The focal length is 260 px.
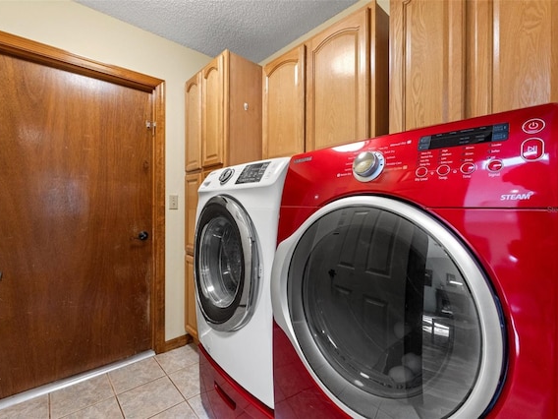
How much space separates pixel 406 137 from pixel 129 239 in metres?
1.83

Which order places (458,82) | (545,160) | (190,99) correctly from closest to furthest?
(545,160) < (458,82) < (190,99)

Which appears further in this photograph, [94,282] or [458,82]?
[94,282]

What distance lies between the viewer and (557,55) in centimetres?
77

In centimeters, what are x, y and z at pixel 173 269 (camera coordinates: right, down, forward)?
(-82, 46, 199)

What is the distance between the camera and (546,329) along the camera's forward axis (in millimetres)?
478

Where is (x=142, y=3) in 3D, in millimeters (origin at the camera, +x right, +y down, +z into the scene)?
(-836, -1259, 1580)

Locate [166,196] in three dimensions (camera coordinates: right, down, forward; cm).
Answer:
(-85, -10, 195)

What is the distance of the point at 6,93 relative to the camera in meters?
1.39

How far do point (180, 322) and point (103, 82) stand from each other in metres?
1.81

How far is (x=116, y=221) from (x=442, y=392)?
1908 millimetres

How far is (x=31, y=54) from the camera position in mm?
1433

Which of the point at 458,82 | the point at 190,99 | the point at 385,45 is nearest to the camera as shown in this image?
the point at 458,82

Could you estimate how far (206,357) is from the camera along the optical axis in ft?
4.12

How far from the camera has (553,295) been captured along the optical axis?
0.48 m

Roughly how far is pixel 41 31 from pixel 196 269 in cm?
164

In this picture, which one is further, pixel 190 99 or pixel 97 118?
pixel 190 99

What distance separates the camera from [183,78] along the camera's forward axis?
204cm

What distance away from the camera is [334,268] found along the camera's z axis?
77 centimetres

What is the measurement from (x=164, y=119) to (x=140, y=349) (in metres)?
1.70

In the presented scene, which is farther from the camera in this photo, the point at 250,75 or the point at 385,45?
the point at 250,75

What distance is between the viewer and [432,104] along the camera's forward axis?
0.98m

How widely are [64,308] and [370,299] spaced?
185 cm
